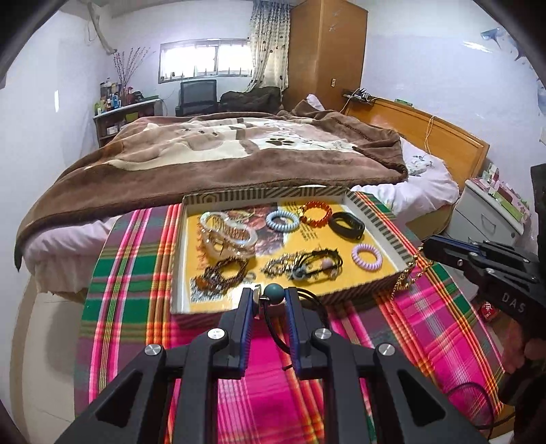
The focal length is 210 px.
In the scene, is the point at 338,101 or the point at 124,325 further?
the point at 338,101

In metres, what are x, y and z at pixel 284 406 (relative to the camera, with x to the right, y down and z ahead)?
(0.013, 0.153, 0.148)

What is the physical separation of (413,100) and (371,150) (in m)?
0.87

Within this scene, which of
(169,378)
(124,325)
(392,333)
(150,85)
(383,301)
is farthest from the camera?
(150,85)

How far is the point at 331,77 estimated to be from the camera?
4.994 ft

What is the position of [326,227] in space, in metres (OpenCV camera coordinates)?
(0.095, -0.019, 0.350)

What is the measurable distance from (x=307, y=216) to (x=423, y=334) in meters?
0.28

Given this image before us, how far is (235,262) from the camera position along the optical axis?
274 mm

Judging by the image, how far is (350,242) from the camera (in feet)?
1.07

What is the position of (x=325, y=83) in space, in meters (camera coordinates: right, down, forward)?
(0.523, -1.489, 1.553)

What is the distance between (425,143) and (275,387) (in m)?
1.65

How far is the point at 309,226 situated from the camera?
1.147 feet

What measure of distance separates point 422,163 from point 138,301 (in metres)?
1.29

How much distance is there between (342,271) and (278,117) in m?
1.72

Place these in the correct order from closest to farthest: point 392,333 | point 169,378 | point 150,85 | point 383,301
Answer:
1. point 169,378
2. point 392,333
3. point 383,301
4. point 150,85

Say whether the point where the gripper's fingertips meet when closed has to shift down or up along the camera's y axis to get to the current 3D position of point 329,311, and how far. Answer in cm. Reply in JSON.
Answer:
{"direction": "down", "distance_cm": 5.2}

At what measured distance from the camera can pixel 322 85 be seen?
156.3cm

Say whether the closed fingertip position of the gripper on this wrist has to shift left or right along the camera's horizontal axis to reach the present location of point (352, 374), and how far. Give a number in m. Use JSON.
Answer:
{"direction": "right", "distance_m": 0.026}

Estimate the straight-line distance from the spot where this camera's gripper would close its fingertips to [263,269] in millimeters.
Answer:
141

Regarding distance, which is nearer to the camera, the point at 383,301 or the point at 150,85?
the point at 383,301

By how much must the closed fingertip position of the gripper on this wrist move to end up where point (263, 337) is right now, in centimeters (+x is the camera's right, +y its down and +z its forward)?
(-0.7, 6.8, 7.4)

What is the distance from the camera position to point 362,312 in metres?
0.23

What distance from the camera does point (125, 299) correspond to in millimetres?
213

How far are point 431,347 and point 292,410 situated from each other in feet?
0.64

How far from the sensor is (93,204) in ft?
1.23

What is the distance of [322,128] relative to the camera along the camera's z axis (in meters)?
1.38

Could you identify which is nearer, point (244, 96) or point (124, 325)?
point (124, 325)
